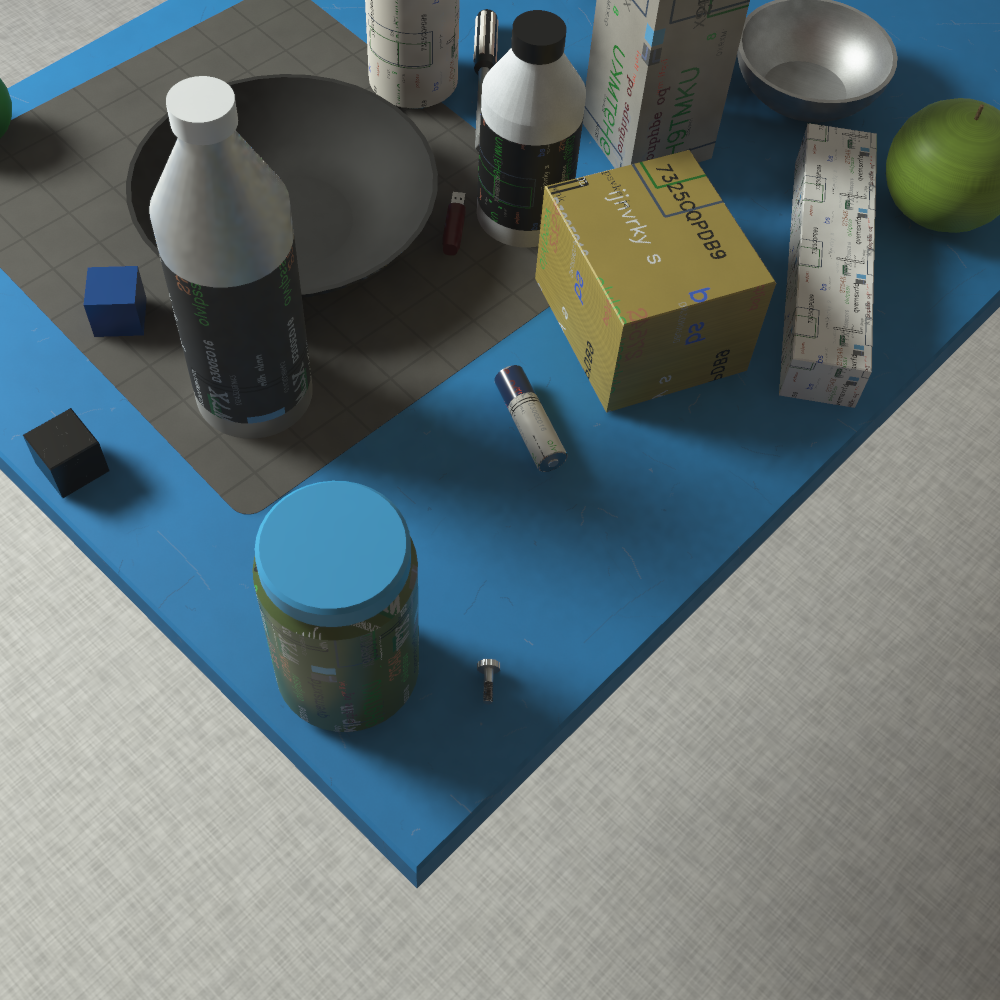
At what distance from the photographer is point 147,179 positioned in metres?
0.806

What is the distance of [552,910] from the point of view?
152.7 cm

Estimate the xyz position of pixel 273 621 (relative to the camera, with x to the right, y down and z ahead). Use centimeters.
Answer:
(-9.8, 5.3, 56.8)

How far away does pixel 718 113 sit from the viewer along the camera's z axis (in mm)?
847

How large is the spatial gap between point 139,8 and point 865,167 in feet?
6.104

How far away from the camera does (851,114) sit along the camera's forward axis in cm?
88.2

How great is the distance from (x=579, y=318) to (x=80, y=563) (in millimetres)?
1165

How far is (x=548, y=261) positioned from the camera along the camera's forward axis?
2.568ft

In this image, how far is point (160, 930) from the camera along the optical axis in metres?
1.494

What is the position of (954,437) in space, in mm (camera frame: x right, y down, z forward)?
(663, -91, 1917)

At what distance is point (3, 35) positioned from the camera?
2282 millimetres

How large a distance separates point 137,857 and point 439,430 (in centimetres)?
98.8

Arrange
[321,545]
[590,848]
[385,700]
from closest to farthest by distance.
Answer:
[321,545] < [385,700] < [590,848]

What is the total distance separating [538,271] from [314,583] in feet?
1.065

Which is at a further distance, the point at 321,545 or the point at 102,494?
the point at 102,494

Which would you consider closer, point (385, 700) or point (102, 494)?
point (385, 700)

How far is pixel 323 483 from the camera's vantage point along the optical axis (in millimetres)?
579
